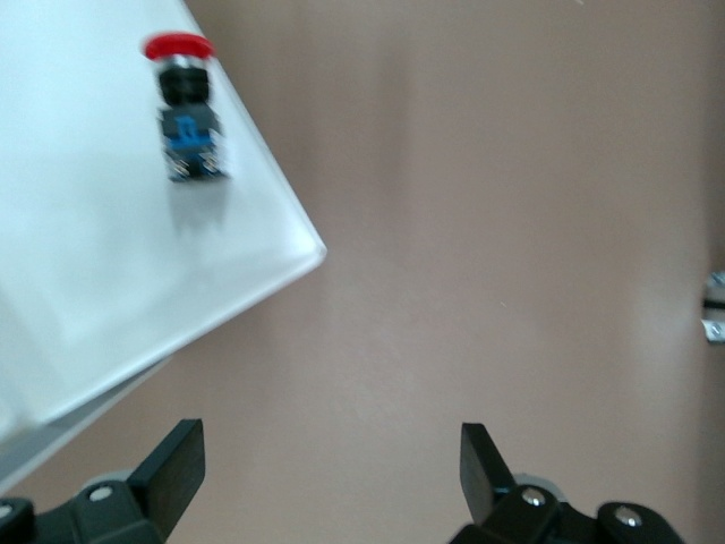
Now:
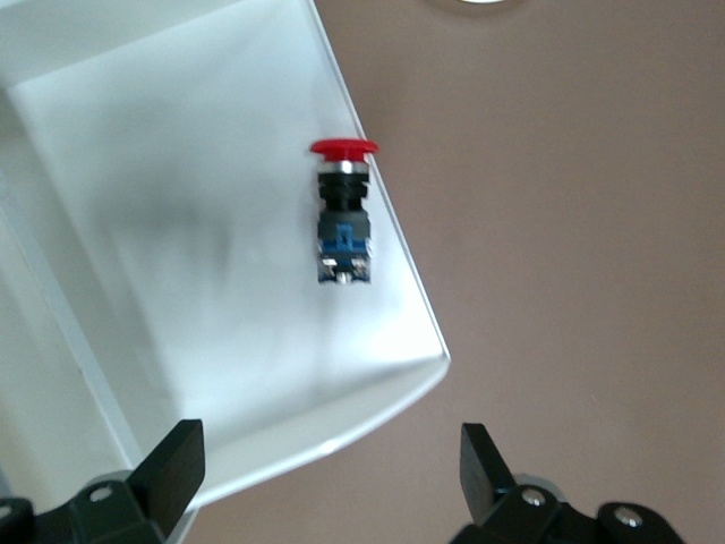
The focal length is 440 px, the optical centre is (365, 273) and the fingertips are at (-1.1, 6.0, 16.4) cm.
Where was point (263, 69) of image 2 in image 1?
out of view
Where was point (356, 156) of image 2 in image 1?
[188, 50]
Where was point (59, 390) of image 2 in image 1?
out of view
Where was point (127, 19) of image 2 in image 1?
out of view
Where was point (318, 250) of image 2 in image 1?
[165, 147]
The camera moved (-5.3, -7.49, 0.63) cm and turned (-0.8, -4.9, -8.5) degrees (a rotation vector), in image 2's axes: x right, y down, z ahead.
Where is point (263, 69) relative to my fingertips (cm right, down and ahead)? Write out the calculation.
In image 1: out of view, so can't triangulate
Depth ≈ 27.0 cm
Right of the camera = (x − centre x) × depth / focal length = (263 − 365) × 27.0 / 440 = -6.3 cm
Down from the camera = (y − centre y) × depth / focal length = (69 − 273) × 27.0 / 440 = -12.5 cm
Offset = (right, down, depth) − fingertips = (-6.3, -12.5, 27.0) − (-1.1, 6.0, 16.4) = (-5.2, -18.5, 10.6) cm
Is that point where the fingertips would close? no
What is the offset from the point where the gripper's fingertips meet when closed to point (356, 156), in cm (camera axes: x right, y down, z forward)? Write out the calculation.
In image 1: (188, 50)
Lens distortion: small
Without the rotation = (188, 50) rotated by (0.8, 4.9, 8.5) degrees = (263, 28)
Shift in y = 28 − 156 = -128 px
Pixels from centre = 28 − 273 = -245 px
Depth = (focal length × move down − pixels from centre × move ahead) / shift = (440 × (-7.49) − (-245) × 0.63) / (-128) = (-3295.6 − (-154.35)) / (-128) = -3141.25 / (-128) = 24.5 cm
Right of the camera = (x − centre x) × depth / focal length = (356 − 365) × 24.5 / 440 = -0.5 cm
Down from the camera = (y − centre y) × depth / focal length = (156 − 273) × 24.5 / 440 = -6.5 cm
Offset = (right, down, depth) − fingertips = (-0.5, -6.5, 24.5) − (-1.1, 6.0, 16.4) = (0.6, -12.5, 8.1) cm
Is that point where the fingertips would close? no
